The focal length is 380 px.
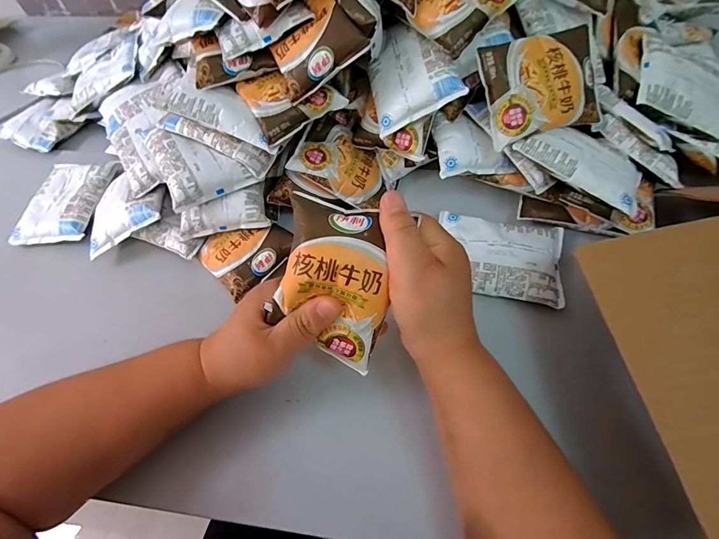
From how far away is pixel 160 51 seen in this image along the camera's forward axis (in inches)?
20.32

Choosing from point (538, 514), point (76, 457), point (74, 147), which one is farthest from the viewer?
point (74, 147)

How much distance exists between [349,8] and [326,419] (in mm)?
376

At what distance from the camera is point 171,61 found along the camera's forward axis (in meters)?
0.533

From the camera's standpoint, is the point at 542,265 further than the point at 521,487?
Yes

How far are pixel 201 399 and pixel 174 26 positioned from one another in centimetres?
37.0

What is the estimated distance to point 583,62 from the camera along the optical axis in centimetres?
38.6

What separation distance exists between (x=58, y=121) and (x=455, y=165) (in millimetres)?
570

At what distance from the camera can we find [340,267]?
26.3 centimetres

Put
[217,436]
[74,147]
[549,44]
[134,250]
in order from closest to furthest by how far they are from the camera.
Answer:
[217,436]
[549,44]
[134,250]
[74,147]

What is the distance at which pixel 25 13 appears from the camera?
2.684 ft

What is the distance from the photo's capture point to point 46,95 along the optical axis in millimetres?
590

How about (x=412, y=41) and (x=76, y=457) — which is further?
(x=412, y=41)

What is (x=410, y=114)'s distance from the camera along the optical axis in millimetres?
397

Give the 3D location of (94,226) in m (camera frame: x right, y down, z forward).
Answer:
(-0.300, -0.049, 0.435)

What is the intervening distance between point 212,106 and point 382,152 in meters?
0.193

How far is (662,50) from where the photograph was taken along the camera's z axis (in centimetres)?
43.0

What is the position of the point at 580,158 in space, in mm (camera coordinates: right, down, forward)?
(219, -110, 381)

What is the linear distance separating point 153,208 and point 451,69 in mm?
341

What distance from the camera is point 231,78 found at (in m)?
0.397

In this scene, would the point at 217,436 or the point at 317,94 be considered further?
the point at 317,94

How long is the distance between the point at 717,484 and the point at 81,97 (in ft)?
2.503

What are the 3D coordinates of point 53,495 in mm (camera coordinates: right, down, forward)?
(-221, 164, 277)
